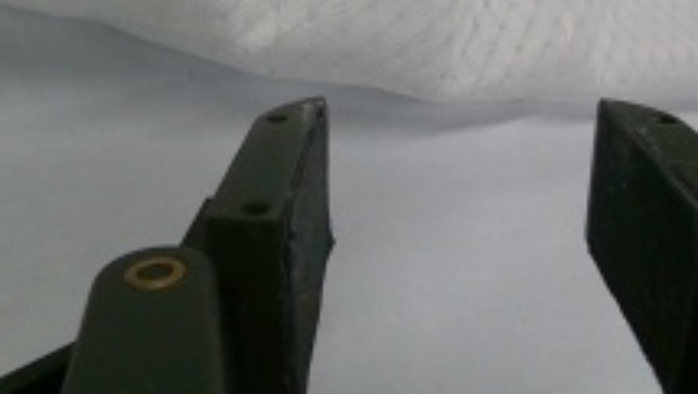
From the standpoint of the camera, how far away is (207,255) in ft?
0.255

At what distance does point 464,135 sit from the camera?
16.9cm

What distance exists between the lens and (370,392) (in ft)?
0.465

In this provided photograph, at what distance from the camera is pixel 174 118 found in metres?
0.149

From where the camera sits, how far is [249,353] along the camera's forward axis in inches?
3.13

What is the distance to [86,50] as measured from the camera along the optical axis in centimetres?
15.0

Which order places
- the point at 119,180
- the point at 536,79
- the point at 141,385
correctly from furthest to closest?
the point at 536,79 → the point at 119,180 → the point at 141,385

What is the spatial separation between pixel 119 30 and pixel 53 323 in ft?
0.205

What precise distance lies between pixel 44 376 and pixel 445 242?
10.0 cm

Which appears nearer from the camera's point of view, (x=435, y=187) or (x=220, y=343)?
(x=220, y=343)

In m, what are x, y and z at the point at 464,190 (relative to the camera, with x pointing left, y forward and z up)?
(-0.027, 0.164, 0.002)

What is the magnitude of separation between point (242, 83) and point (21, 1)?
0.154ft

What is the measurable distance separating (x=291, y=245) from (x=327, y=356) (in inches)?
2.64

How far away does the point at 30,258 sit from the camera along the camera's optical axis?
132mm

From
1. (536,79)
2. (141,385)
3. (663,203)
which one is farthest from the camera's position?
(536,79)

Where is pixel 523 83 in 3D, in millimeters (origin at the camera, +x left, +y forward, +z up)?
(-45, 178, 29)

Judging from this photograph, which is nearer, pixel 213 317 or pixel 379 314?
pixel 213 317

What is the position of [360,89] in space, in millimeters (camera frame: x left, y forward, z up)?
(-3, 166, 26)

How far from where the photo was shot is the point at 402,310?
0.149m

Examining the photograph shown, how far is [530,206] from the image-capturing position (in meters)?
0.167

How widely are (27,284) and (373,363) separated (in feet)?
0.216

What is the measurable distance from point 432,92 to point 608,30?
0.208 feet

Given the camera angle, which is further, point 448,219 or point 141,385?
point 448,219
